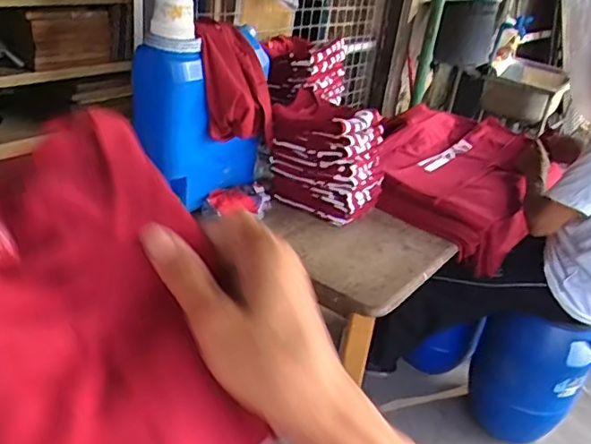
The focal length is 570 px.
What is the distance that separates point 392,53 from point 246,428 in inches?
85.23

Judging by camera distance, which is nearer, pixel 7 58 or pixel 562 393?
pixel 562 393

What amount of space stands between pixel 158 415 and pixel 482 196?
137.0 cm

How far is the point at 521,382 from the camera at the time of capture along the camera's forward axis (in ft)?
5.340

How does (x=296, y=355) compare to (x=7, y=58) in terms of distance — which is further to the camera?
(x=7, y=58)

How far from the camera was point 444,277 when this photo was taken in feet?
5.391

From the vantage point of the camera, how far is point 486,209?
1467mm

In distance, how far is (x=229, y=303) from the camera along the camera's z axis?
0.269 m

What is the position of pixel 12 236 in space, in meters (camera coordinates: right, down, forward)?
(-0.143, 0.007, 0.290)

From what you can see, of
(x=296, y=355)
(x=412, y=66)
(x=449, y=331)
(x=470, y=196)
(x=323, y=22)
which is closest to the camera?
(x=296, y=355)

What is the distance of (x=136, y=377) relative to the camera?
259 mm

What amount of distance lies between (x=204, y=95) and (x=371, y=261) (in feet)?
1.719

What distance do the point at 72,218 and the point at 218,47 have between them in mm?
1019

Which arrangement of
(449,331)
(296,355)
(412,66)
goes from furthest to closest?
(412,66), (449,331), (296,355)

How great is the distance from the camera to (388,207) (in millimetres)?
1505

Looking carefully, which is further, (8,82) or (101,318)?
(8,82)

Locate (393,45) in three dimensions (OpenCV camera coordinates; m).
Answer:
(0.382, -0.689, 2.231)

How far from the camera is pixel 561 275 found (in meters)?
1.481

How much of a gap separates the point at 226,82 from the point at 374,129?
0.380m

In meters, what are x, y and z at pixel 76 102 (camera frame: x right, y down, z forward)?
(-1.008, -0.550, 2.635)

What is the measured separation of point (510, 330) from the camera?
1565mm

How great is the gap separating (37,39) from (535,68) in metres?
2.162

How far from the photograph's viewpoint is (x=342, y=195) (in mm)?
1380
